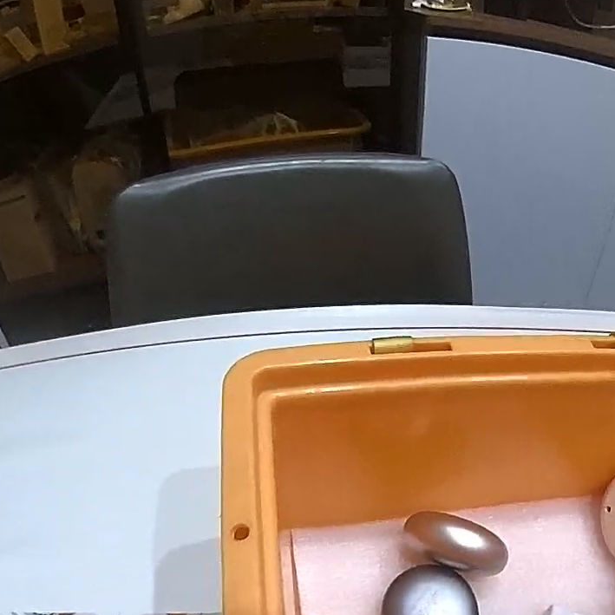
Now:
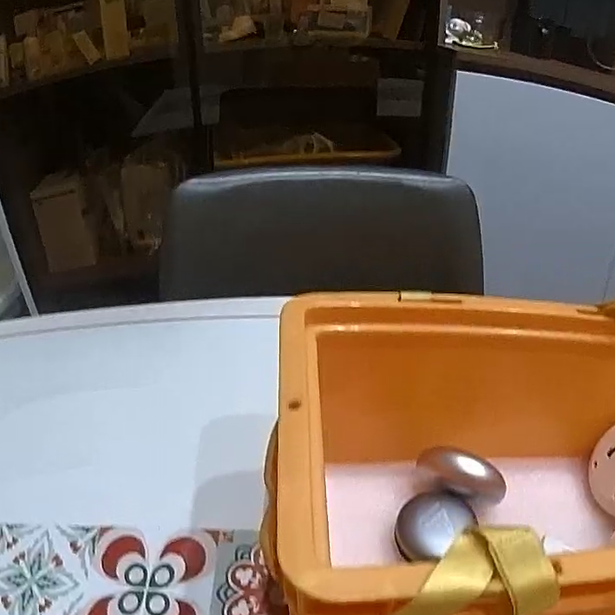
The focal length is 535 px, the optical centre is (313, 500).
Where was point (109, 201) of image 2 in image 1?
[63, 203]
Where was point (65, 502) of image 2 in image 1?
[20, 582]
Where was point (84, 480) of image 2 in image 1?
[37, 556]
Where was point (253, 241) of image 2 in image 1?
[208, 248]
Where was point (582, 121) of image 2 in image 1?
[568, 86]
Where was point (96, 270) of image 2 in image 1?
[55, 276]
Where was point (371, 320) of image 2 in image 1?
[338, 379]
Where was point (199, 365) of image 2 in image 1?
[153, 405]
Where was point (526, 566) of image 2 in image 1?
out of view
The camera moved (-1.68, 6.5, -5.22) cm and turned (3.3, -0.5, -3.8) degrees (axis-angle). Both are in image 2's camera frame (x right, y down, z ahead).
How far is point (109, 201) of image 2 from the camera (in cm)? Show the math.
Same point in image 1: (63, 203)
Lens distortion: too large to triangulate
Depth ≈ 95.8 cm
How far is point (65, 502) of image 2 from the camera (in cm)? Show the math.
Same point in image 1: (20, 582)
Lens distortion: too large to triangulate
Depth ≈ 39.4 cm
